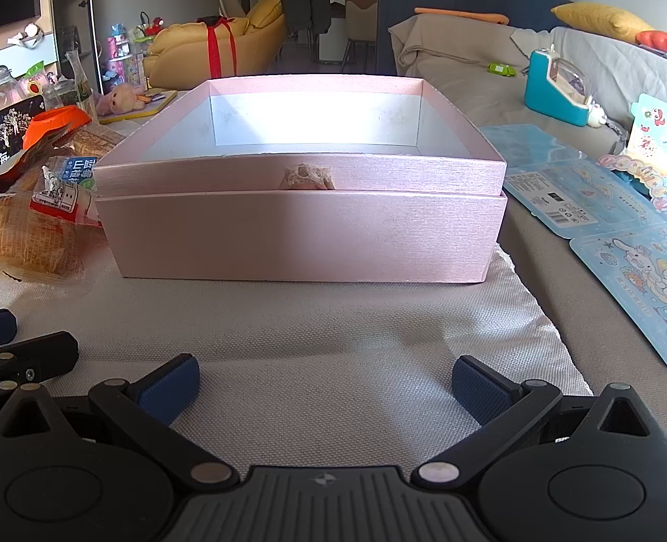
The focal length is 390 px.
Depth reading at the pink box at (301, 239)? Tell me briefly. Its depth is about 18.0 cm.
If you measured from the camera, would the cartoon card at (657, 296) or the point at (264, 531) be closer? Tell me briefly. Looks like the point at (264, 531).
Tell me the distance from the camera to the point at (507, 0). Tell me briefly. Somewhere near 133.9 cm.
Using depth, how far is the point at (155, 52) from the pink box at (301, 239)? Tell me briefly. 185.4 cm
Check the photo: how much farther is the point at (155, 52) than the point at (556, 445)? Tell me briefly. Roughly 142.6 cm.
depth from camera for the point at (160, 382)
Tell me briefly. That's 9.9 cm.
Work out how far the point at (402, 182) is from the camera's viewpoint. Tell me briefly. Roughly 16.3 cm from the viewpoint.
